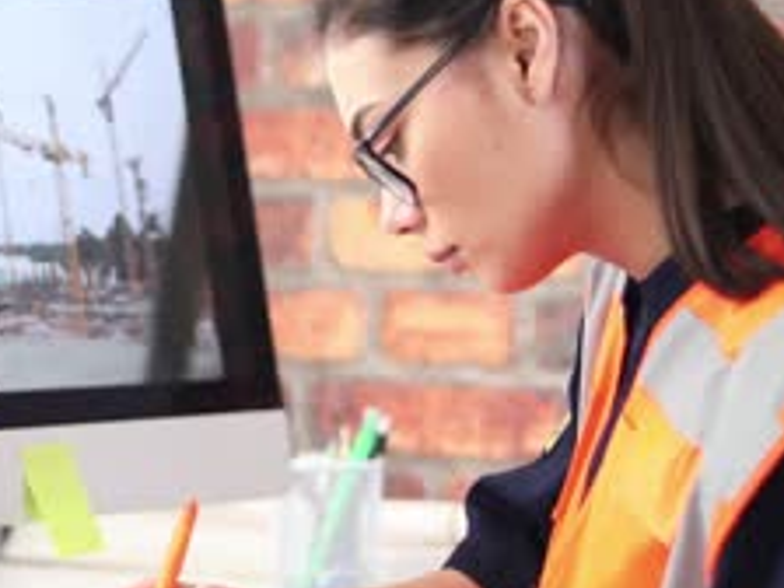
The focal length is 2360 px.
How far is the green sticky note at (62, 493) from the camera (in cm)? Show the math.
Edges: (38, 444), (77, 557)
Real span ≈ 7.9 cm
Span in the image = sqrt((77 - 38)^2 + (557 - 444)^2) = 120 px
Distance = focal length * real span / span in the image = 2360 * 7.9 / 120 = 155.4 cm
